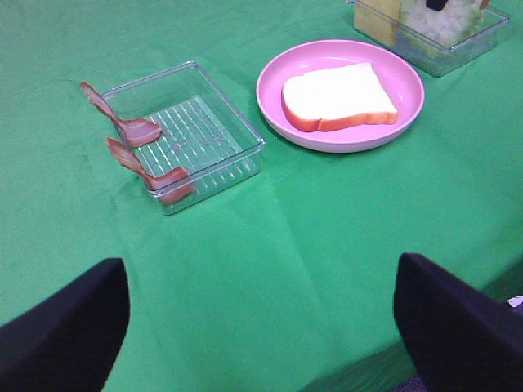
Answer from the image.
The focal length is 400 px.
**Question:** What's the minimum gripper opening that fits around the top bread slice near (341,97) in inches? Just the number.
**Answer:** 5.2

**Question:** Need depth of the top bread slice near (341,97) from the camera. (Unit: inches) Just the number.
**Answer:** 19.9

